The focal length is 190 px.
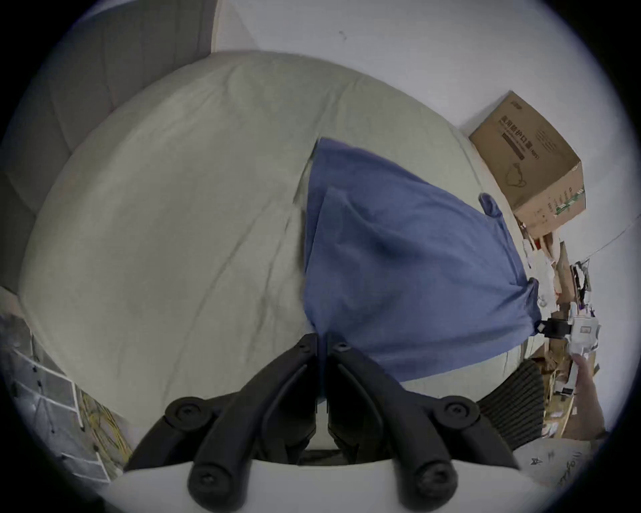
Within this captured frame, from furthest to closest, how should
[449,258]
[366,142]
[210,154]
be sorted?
1. [366,142]
2. [449,258]
3. [210,154]

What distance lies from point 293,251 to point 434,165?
1.268ft

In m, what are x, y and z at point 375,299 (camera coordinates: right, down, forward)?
(0.053, 0.041, 0.178)

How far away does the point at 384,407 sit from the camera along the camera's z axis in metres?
0.05

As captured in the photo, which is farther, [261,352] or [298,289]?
[298,289]

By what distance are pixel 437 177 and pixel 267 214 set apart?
357mm

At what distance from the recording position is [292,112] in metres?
0.27

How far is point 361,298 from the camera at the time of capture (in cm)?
17.6

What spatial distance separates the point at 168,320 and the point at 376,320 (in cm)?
18.9

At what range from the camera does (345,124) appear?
295 mm

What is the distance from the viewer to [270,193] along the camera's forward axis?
19.1cm

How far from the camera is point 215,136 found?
201mm

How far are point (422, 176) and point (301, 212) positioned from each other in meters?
0.26

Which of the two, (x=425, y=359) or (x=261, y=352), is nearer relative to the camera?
(x=261, y=352)

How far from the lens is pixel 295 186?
8.02 inches

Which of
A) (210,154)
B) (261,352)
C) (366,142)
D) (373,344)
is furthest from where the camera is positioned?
(366,142)

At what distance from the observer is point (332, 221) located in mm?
198

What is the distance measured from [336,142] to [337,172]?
73 millimetres

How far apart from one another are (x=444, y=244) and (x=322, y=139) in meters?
0.24

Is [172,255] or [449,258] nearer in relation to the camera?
[172,255]

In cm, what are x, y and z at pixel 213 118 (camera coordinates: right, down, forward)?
(-16.9, -22.0, 21.5)

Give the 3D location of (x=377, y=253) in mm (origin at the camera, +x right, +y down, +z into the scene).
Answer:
(61, -4, 198)

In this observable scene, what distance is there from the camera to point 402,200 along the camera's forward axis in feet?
0.78
